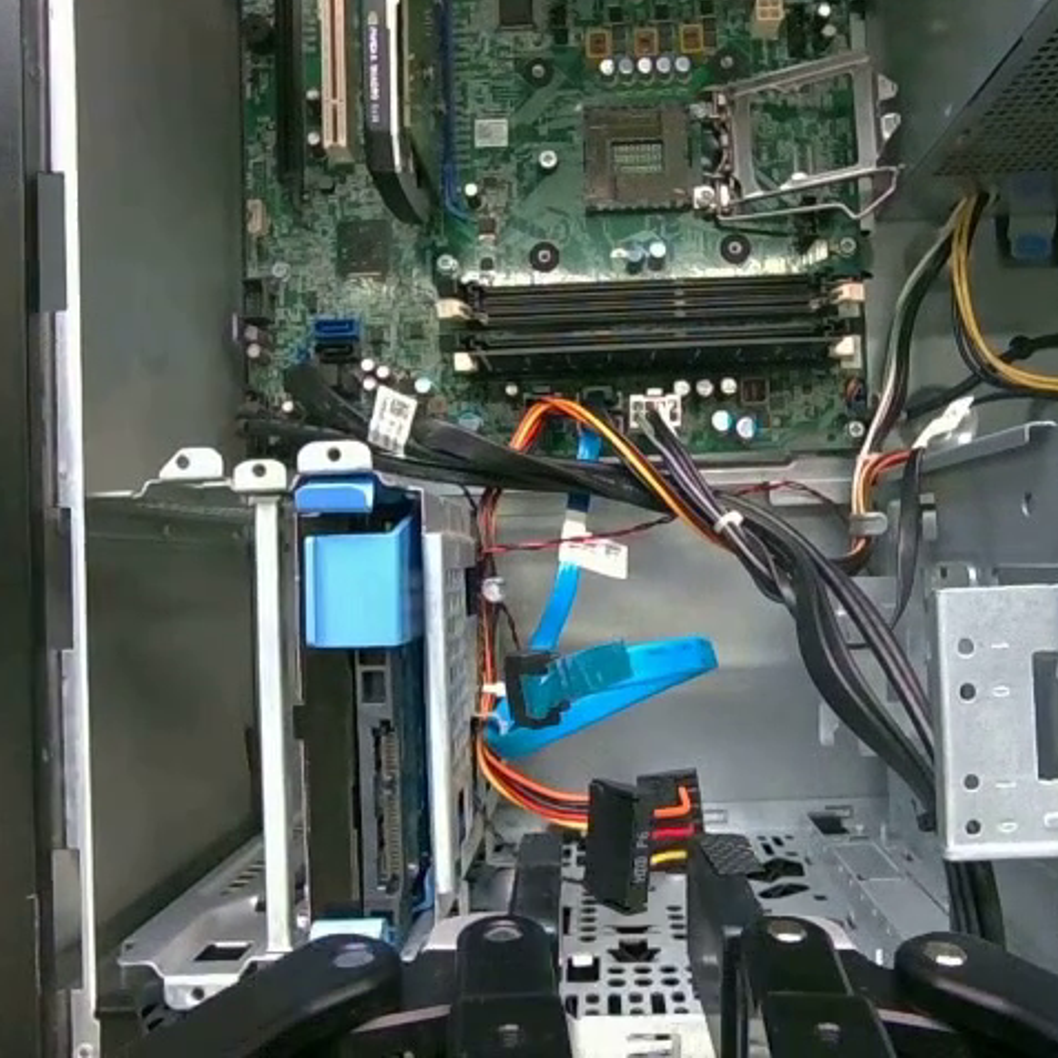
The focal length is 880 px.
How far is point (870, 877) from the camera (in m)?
0.29
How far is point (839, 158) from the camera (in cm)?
34.1
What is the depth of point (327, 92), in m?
0.34
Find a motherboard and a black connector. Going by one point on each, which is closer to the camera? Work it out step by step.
Motherboard: at (504, 216), depth: about 34.8 cm
Black connector: at (624, 812), depth: about 17.7 cm
Comparison: 17.7 < 34.8
Closer: black connector
